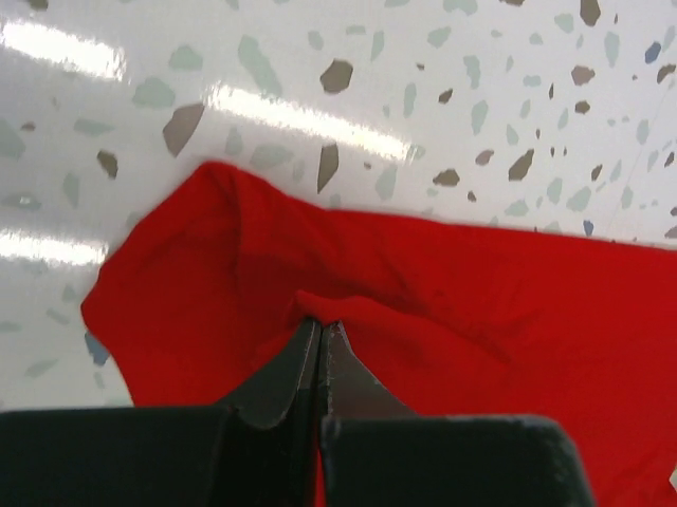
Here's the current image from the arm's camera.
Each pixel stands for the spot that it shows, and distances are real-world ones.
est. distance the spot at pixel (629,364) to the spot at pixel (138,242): 44 cm.
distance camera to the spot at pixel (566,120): 27 cm.
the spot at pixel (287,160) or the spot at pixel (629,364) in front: The spot at pixel (287,160).
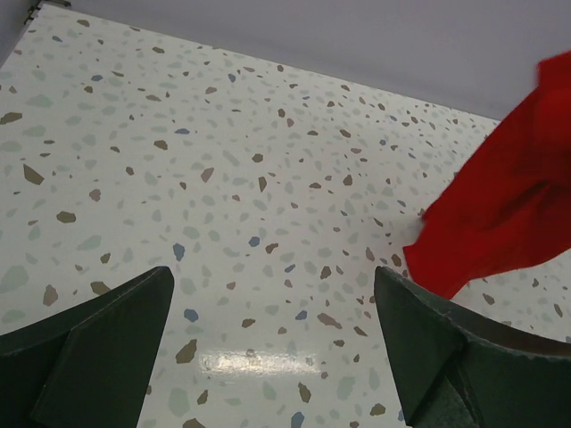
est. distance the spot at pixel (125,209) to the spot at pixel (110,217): 2 cm.
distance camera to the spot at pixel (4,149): 39 cm.
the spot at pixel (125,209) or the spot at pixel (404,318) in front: The spot at pixel (404,318).
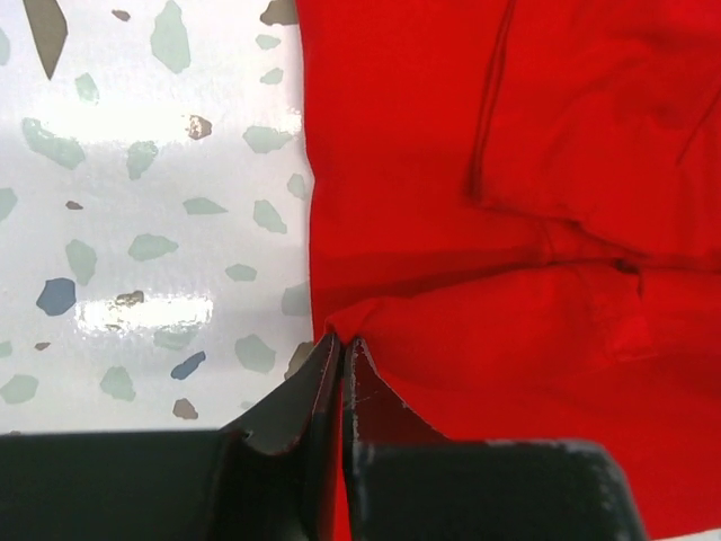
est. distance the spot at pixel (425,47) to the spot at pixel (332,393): 13 cm.
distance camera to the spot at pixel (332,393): 10 cm.
